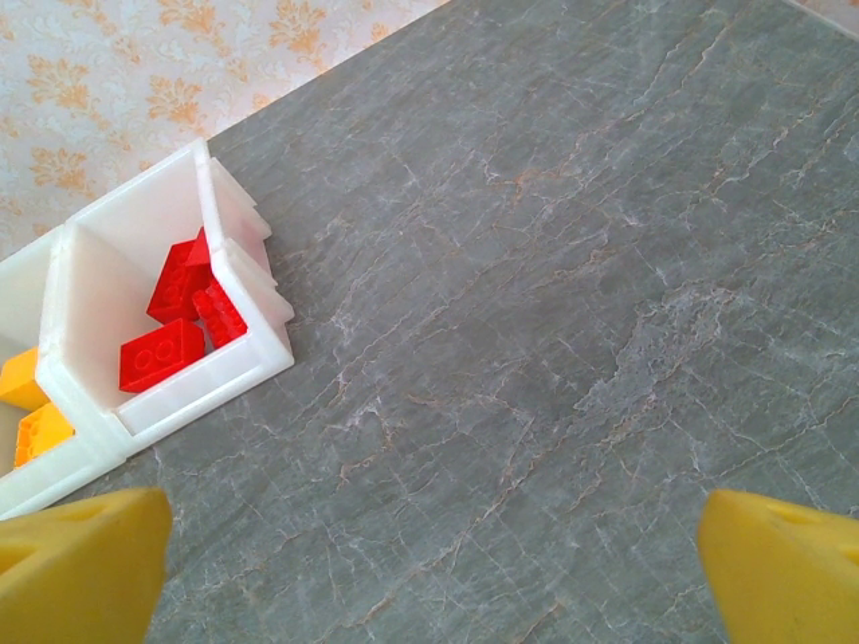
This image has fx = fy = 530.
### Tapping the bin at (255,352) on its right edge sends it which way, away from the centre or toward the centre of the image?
away from the centre

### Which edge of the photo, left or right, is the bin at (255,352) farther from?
right

